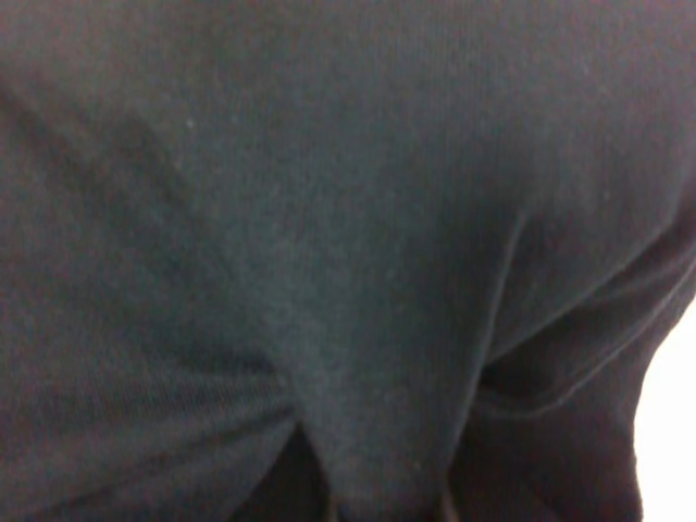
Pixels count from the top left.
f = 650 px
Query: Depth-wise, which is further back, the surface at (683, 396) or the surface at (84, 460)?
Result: surface at (683, 396)
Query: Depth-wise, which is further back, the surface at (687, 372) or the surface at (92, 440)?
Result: surface at (687, 372)
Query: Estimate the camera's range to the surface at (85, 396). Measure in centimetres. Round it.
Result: 10
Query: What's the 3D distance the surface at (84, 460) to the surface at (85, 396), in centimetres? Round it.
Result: 1
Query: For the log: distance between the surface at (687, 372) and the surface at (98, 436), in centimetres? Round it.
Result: 18
